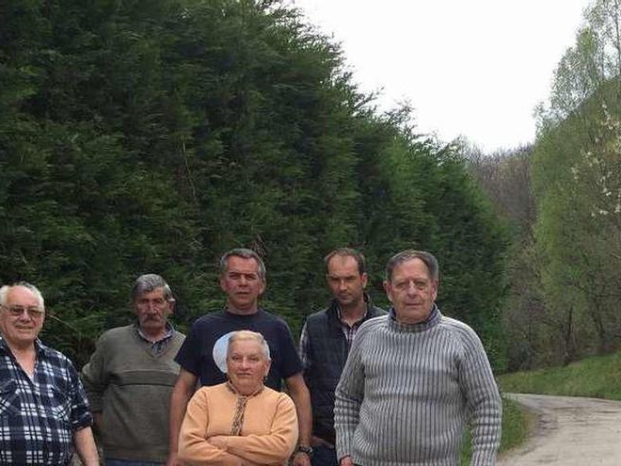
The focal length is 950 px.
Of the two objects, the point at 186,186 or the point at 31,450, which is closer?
the point at 31,450

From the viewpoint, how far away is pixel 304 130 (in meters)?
9.98

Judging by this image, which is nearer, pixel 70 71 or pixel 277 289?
pixel 70 71

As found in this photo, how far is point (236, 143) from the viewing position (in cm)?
859

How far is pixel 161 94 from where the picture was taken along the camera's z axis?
7.34m

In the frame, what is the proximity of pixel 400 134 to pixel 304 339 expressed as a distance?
36.5 ft

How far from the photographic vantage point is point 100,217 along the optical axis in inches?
254

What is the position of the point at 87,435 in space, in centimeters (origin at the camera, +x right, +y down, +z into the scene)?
(-94, 86, 399)

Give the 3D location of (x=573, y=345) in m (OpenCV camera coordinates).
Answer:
(10.79, 4.59, 39.08)

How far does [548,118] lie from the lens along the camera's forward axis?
37.7m

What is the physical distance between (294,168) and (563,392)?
2539 centimetres

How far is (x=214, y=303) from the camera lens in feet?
24.7

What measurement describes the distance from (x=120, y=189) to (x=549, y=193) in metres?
31.4

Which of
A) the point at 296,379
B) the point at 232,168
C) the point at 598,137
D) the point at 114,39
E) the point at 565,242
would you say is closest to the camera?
the point at 296,379

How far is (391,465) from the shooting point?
145 inches

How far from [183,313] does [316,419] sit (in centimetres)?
272

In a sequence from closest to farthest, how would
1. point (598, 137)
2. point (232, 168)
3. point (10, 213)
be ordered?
point (10, 213) < point (232, 168) < point (598, 137)

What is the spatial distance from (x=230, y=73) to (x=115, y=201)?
2.23m

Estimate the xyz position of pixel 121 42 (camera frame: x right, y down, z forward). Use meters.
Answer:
(-1.36, -1.37, 6.83)

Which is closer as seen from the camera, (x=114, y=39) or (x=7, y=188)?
(x=7, y=188)

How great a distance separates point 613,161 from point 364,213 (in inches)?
483

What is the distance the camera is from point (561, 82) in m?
37.0

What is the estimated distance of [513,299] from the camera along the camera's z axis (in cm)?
4039
